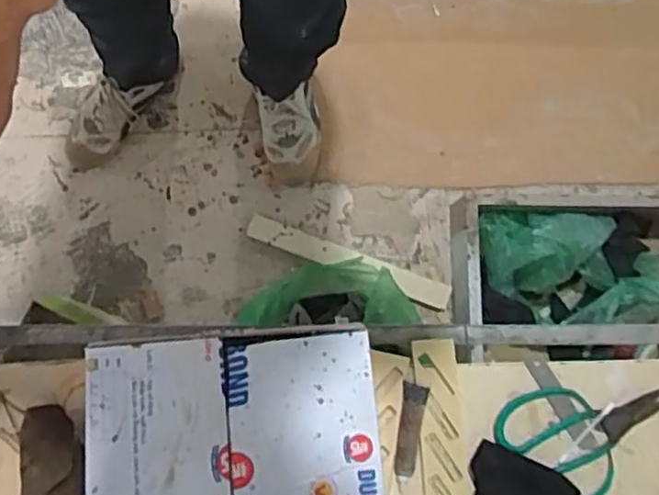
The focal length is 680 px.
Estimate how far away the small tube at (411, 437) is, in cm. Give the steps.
Endpoints: (414, 381), (402, 482)
Actual size ~ 9.7 cm
Size in pixels = sqrt((414 - 402)**2 + (482 - 381)**2) = 102 px
Depth = focal length * actual size / size in pixels = 680 * 9.7 / 102 = 64.7 cm
